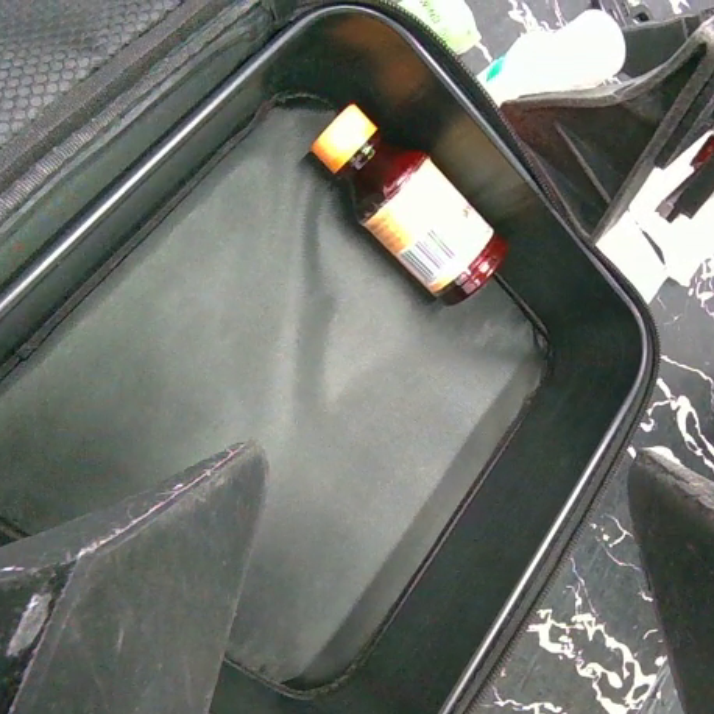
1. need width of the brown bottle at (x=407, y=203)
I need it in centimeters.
About 4.2 centimeters.
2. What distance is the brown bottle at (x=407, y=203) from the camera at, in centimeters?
About 27.6 centimeters.
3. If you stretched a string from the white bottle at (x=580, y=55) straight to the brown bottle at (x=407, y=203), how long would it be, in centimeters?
About 9.8 centimeters.
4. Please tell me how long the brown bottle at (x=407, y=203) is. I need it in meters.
About 0.099 meters.
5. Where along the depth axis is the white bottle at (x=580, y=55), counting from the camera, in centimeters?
About 26.4 centimeters.
